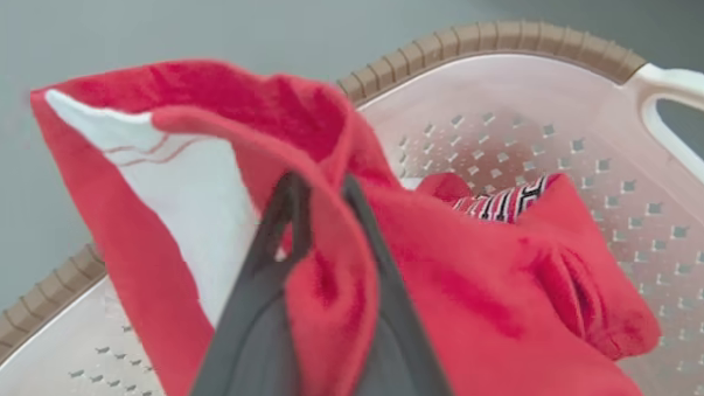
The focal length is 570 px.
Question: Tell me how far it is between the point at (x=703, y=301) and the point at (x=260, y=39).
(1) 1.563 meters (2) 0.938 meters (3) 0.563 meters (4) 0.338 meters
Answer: (4) 0.338 meters

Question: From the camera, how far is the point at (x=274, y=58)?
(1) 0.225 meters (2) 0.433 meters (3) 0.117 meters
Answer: (2) 0.433 meters

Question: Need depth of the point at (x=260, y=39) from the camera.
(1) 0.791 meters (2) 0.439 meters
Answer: (2) 0.439 meters

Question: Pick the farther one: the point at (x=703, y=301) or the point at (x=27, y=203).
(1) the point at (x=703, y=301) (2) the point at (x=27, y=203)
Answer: (2) the point at (x=27, y=203)

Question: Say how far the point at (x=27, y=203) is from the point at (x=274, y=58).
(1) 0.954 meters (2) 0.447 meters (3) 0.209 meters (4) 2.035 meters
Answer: (3) 0.209 meters

